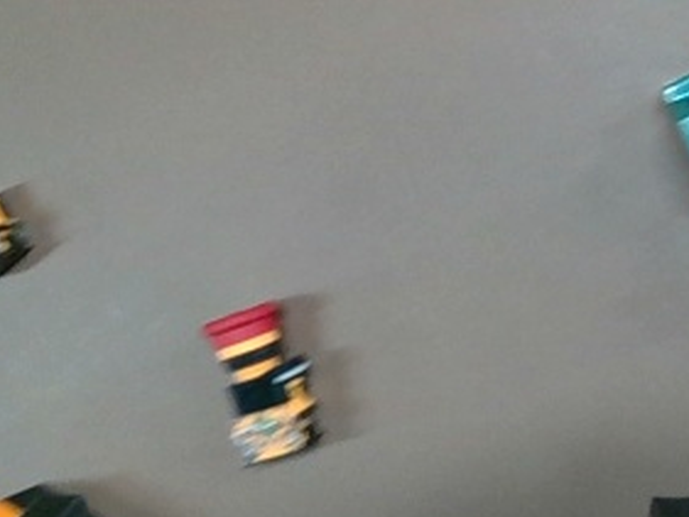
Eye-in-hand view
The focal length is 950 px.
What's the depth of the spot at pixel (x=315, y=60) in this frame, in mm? 482 millimetres
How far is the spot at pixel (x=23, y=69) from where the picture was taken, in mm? 553 millimetres
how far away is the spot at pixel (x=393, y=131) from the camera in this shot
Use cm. 46.8 centimetres
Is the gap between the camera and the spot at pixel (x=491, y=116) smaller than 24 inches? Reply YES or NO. YES
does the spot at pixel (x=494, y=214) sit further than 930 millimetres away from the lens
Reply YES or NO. NO
